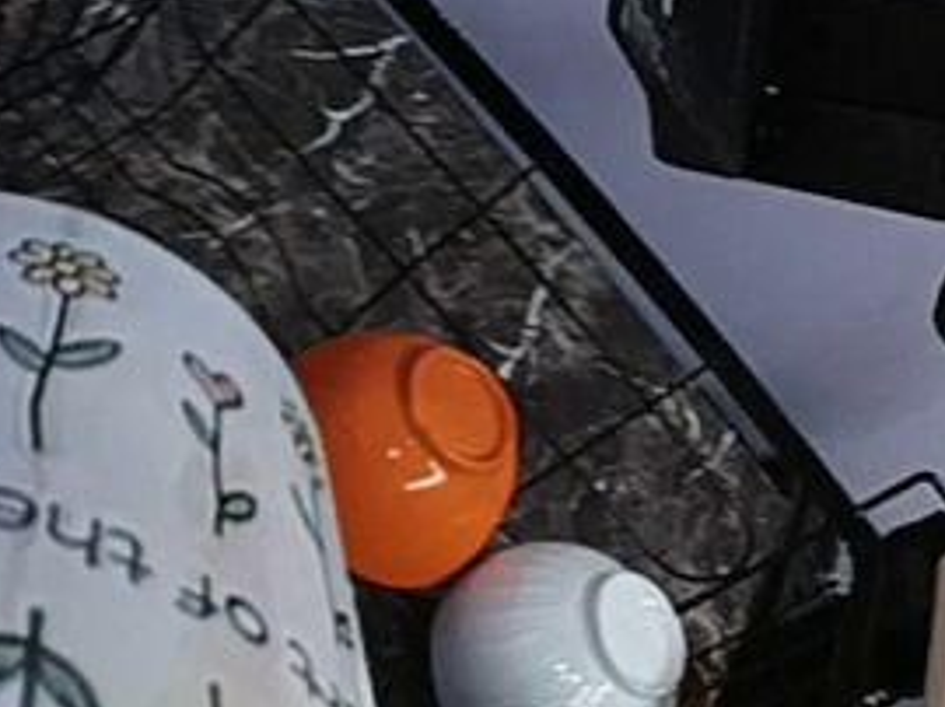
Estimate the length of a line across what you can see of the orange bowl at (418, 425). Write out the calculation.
Real size: about 10.1 cm
Edges: (390, 335), (454, 571)
Size in pixels = sqrt((454 - 390)^2 + (571 - 335)^2) = 245 px
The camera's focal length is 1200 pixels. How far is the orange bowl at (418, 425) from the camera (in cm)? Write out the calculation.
Depth = focal length * real size / size in pixels = 1200 * 10.1 / 245 = 49.5 cm
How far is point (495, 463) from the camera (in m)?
0.483
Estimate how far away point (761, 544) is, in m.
0.727
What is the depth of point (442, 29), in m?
0.496
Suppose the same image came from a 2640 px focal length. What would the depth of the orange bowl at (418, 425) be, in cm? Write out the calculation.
Depth = focal length * real size / size in pixels = 2640 * 10.1 / 245 = 108.8 cm
